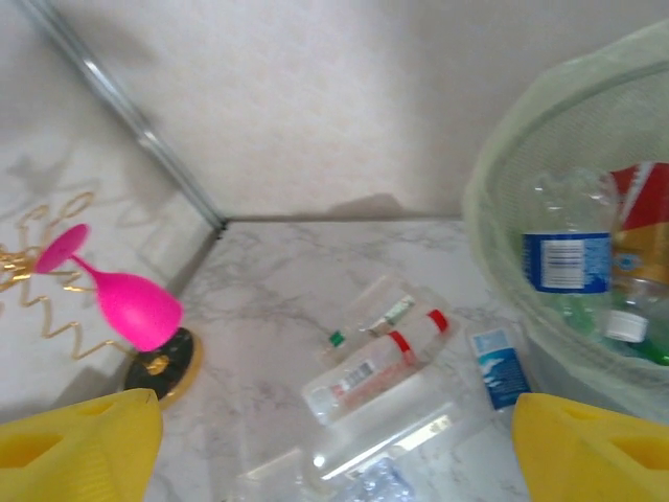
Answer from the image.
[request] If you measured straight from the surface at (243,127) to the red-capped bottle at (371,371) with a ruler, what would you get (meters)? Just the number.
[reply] 0.468
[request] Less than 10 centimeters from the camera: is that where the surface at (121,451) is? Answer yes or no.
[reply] Yes
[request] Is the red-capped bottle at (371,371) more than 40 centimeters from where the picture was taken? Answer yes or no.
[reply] Yes
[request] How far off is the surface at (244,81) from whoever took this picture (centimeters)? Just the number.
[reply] 62.6
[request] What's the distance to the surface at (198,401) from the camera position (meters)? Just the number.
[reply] 0.644
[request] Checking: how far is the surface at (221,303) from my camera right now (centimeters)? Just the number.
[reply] 77.6
